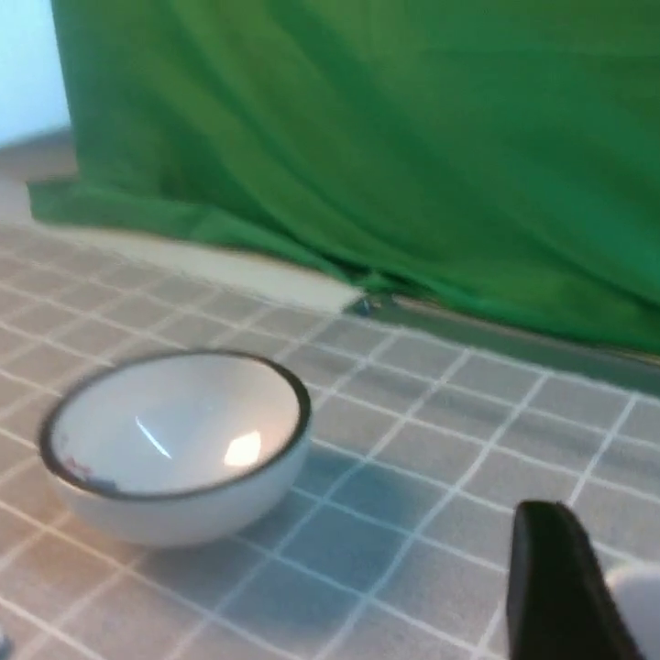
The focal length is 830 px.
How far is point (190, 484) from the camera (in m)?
0.364
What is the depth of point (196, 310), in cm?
55.0
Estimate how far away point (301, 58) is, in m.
0.546
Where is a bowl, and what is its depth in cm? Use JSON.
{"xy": [173, 443], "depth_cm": 38.2}
